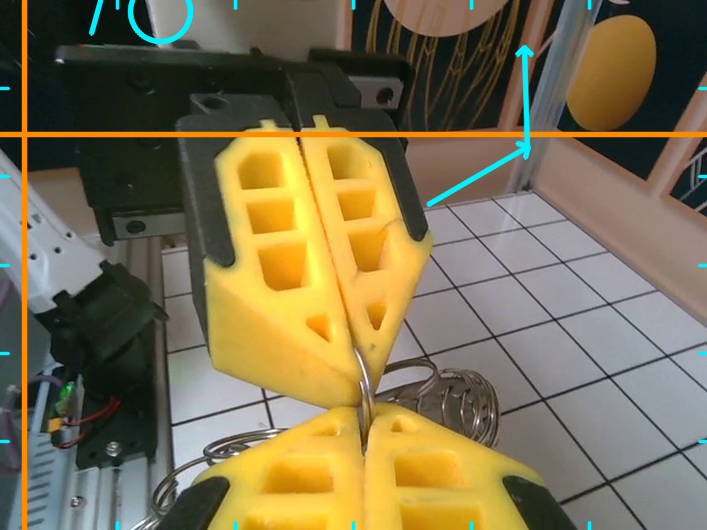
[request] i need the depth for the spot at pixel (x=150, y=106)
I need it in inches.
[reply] ~4.3 in.
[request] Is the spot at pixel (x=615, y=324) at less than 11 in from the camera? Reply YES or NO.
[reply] NO.
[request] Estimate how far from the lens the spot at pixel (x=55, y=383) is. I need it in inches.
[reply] ~18.8 in.
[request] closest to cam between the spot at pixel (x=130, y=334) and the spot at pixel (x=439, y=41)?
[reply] The spot at pixel (x=130, y=334).
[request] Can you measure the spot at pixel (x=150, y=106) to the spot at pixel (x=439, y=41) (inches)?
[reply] ~27.4 in.
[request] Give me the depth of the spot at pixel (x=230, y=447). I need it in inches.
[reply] ~17.1 in.
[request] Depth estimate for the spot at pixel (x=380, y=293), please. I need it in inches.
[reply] ~3.6 in.
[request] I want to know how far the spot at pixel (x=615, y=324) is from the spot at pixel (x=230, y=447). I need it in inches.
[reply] ~20.6 in.
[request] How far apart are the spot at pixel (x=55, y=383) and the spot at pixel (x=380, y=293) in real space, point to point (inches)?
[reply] ~20.7 in.
